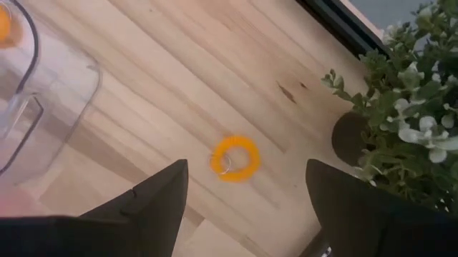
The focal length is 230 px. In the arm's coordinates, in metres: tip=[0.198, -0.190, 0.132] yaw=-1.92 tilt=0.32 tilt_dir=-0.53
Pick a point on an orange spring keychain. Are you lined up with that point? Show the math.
Orange spring keychain: at (235, 158)
Spot straight below the gripper: (228, 141)
Offset right in the image ≈ 0.007 m
Offset up in the image ≈ -0.020 m
Image right, in the arm's axes = (cos(yaw), sin(yaw)) = (cos(-1.92), sin(-1.92)) = (-0.342, -0.940)
Image up, in the arm's axes = (-sin(yaw), cos(yaw)) = (0.940, -0.342)
Move = offset right × image right + offset up × image up = 0.007 × (-0.342, -0.940) + (-0.020) × (0.940, -0.342) = (-0.021, 0.000) m
Goal = tip + move = (0.198, -0.190) + (-0.021, 0.000) = (0.177, -0.190) m
Length of the move = √((-0.021)² + 0.000²) = 0.021 m
Lined up (within 0.02 m)? 0.021 ≥ 0.02, so no
